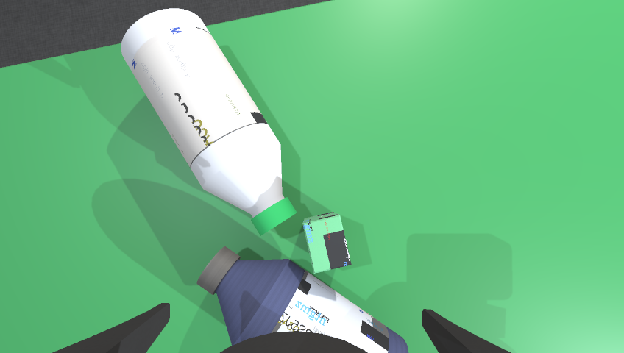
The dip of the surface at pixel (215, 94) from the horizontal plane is 25 degrees.
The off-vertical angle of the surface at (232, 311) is 50 degrees.
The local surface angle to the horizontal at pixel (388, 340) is 66 degrees.
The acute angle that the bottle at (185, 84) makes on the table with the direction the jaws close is 56 degrees.
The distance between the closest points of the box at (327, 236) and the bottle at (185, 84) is 0.7 cm.
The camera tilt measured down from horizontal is 85 degrees.
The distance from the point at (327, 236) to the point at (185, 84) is 12.9 cm.
